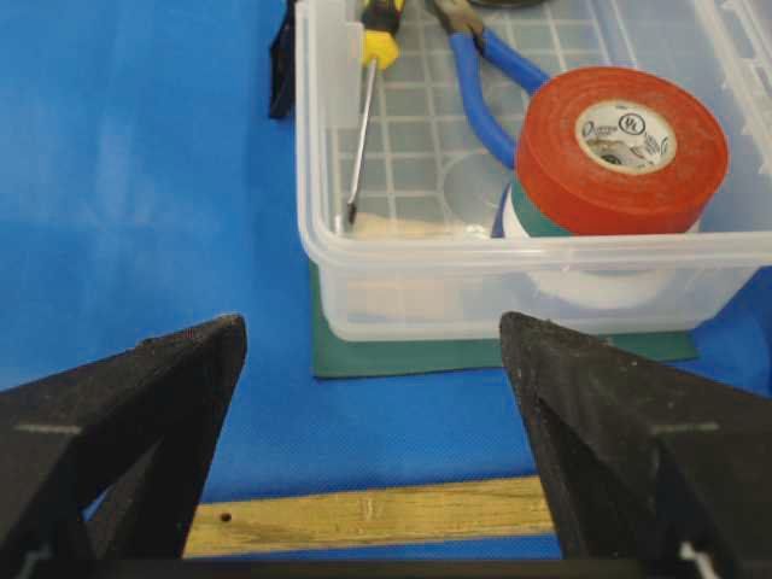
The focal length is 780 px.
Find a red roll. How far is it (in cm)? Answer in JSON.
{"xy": [623, 153], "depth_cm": 31.1}
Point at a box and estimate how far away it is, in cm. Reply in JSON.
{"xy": [419, 272], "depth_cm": 26.2}
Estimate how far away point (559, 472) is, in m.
0.13
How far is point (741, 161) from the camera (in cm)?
30.9
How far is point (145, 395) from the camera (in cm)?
11.1
